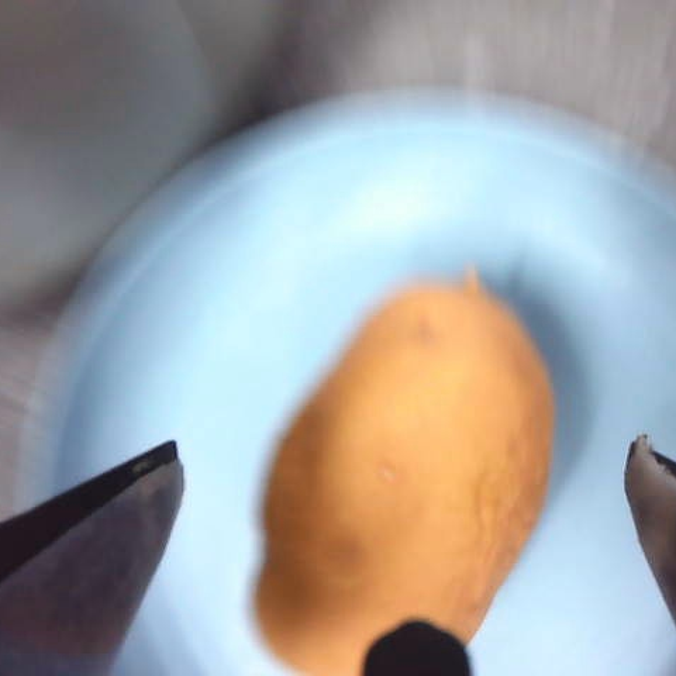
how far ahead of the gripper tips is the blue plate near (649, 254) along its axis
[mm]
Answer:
54 millimetres
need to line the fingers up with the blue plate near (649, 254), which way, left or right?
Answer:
Right
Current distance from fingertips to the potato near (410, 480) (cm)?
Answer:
1 centimetre
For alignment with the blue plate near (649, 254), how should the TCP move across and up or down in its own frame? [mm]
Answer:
66 millimetres to the right, then 31 millimetres up
